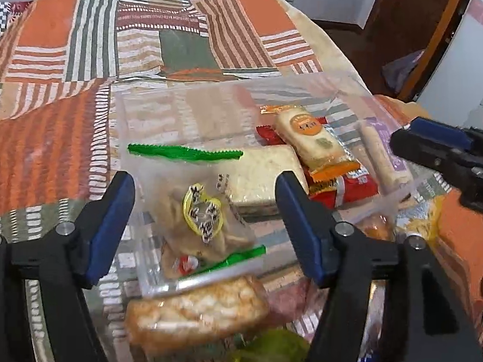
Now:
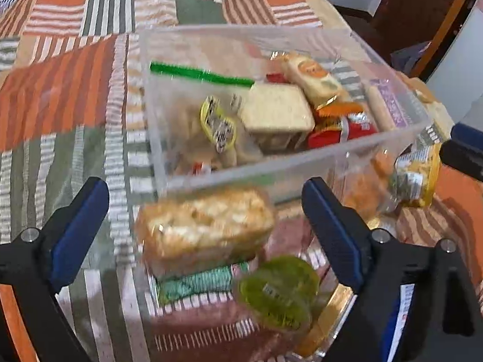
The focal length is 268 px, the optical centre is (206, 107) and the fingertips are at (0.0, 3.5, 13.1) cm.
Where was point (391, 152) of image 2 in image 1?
[389, 213]
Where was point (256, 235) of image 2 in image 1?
[246, 325]
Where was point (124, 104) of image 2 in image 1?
[107, 172]
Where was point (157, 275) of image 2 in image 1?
[151, 354]
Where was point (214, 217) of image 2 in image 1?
[202, 313]
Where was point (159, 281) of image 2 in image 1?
[154, 357]
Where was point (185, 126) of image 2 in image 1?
[169, 212]
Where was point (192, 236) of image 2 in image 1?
[181, 332]
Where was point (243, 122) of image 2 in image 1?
[231, 199]
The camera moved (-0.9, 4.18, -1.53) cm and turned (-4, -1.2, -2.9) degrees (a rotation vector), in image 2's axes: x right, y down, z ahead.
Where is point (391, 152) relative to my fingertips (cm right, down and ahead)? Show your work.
Match in image 1: (389, 213)
Lens distortion: too large to triangulate
Depth ≈ 17.0 cm
Right of the camera ≈ 14.3 cm
Down from the camera ≈ 3.4 cm
From the fingertips = (right, down, depth) − fingertips = (14.3, 3.4, 17.0) − (0.0, 3.5, 13.1) = (14.3, -0.1, 3.9) cm
Between the fingers? no
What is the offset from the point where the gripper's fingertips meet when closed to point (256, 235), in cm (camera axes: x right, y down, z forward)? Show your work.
Match in image 1: (246, 325)
Lens distortion: too large to triangulate
Depth ≈ 13.5 cm
Right of the camera ≈ 2.8 cm
Down from the camera ≈ 7.1 cm
From the fingertips = (right, down, depth) − fingertips = (2.8, 7.1, 13.5) − (0.0, 3.5, 13.1) = (2.8, 3.6, 0.4) cm
Between the fingers? no
